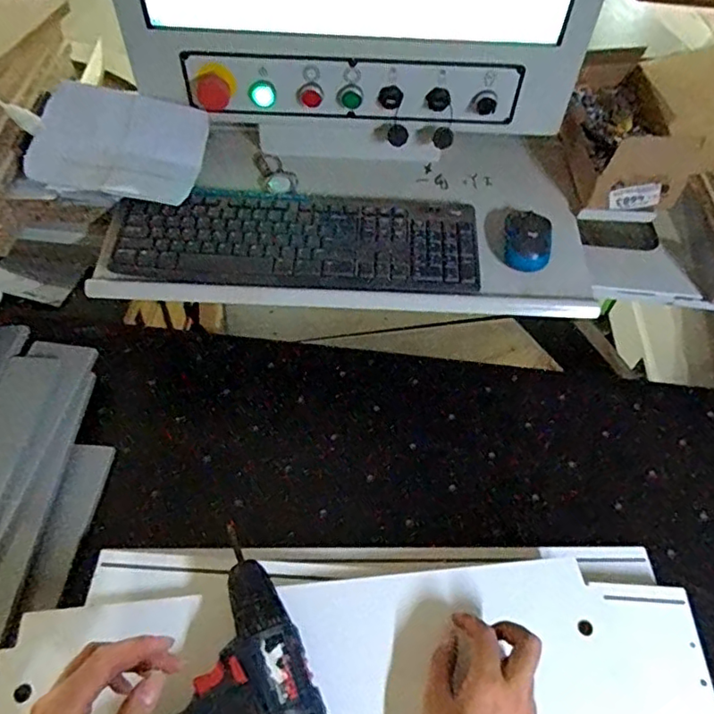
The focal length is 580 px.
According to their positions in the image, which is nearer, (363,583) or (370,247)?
(363,583)

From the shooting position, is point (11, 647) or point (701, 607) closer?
point (11, 647)

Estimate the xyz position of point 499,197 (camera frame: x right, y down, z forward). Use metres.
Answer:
(0.194, -0.216, 0.789)

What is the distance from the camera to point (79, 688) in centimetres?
39.9

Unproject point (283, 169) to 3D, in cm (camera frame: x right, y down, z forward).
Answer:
(-9.9, -25.4, 78.1)

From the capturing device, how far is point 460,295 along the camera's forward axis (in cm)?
68.1

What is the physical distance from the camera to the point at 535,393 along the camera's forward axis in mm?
794

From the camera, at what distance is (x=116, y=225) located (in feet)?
2.372

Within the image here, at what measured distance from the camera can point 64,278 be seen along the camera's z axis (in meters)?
1.377

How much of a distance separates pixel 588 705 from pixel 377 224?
540 mm

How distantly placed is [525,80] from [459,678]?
0.657m

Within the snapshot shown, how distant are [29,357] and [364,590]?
49.1cm

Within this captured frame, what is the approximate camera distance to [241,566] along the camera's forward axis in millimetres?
540

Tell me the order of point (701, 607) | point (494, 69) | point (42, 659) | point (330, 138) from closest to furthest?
point (42, 659), point (701, 607), point (494, 69), point (330, 138)

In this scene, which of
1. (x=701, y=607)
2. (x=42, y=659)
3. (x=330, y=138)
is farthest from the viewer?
(x=330, y=138)

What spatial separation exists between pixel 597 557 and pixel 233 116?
27.05 inches

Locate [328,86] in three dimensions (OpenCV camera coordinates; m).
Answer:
(-0.035, -0.332, 0.709)

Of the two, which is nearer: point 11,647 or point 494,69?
point 11,647

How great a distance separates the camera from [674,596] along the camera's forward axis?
593 millimetres

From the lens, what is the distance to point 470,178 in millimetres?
792

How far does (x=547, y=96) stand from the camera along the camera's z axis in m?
0.728

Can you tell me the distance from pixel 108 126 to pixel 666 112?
0.717 meters

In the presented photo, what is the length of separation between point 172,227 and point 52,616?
1.414 ft
